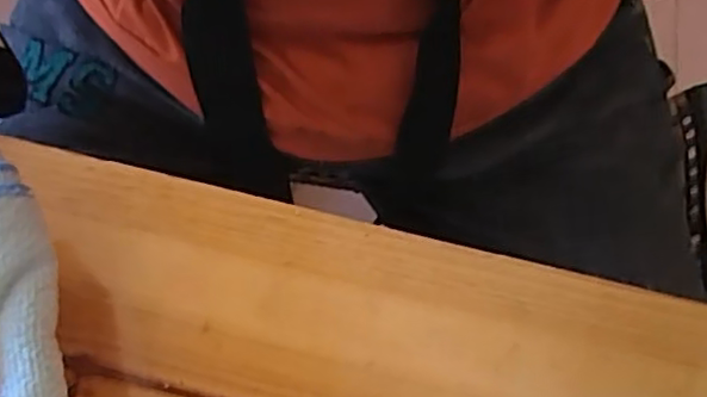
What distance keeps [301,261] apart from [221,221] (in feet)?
0.123

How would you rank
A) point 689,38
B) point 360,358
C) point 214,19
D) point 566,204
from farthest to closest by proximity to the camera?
point 689,38
point 566,204
point 214,19
point 360,358

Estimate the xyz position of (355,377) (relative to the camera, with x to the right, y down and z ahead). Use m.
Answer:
(0.000, 0.070, 0.293)

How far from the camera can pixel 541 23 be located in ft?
1.258

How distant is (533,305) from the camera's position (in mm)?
310

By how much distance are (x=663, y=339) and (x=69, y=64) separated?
33.6 centimetres

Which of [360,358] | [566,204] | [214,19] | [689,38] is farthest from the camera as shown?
[689,38]

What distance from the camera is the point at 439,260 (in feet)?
1.028

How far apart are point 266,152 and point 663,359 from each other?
22.1cm

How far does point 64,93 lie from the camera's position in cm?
42.2

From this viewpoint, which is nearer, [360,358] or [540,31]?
[360,358]

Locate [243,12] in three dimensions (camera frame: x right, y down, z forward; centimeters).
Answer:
(-5.1, -8.4, 35.2)

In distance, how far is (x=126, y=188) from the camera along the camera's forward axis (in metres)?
0.313

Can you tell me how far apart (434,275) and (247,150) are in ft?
0.488

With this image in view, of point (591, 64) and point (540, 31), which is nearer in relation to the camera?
point (540, 31)

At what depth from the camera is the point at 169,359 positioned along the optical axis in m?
0.288

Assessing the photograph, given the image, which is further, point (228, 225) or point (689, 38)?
point (689, 38)

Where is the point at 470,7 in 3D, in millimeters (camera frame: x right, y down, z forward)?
(53, -88, 370)

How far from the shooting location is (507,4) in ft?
1.214

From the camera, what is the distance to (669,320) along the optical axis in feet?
1.029

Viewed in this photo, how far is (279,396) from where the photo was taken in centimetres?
28.6

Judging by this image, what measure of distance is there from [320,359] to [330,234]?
52 mm

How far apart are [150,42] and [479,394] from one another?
238 mm
